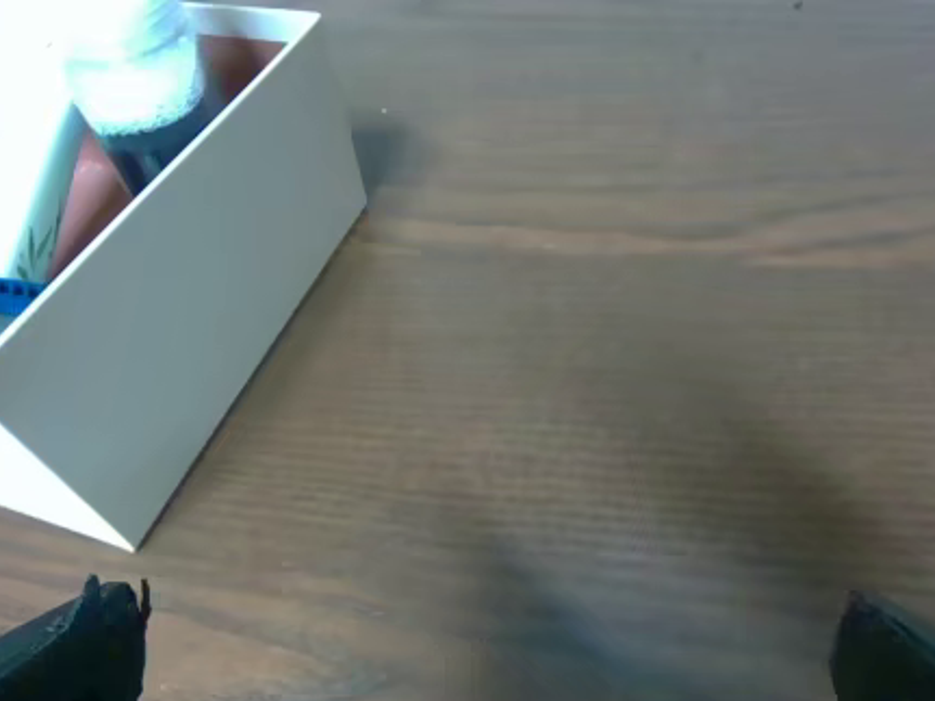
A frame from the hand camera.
[request] How far to the side of the end effector does the bottle at (x=131, y=46) lie? [centimetres] Tell me briefly.
[reply] 11.5 cm left, more or less.
[request] How far forward along the gripper's pointing direction does the bottle at (x=131, y=46) sit relative to the gripper's fingertips? [centimetres] Tell me briefly.
[reply] Approximately 17.7 cm.
[request] Vertical misalignment, gripper frame, to the bottle at (x=131, y=46): how much and which way? [centimetres] Tell me briefly.
[reply] Moving 7.8 cm up aligns it.
